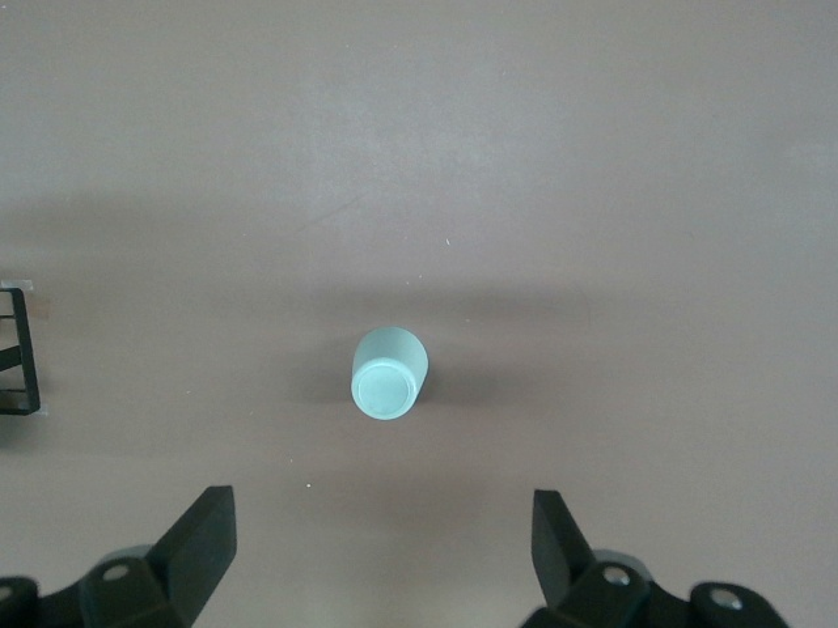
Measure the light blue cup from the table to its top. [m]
0.087

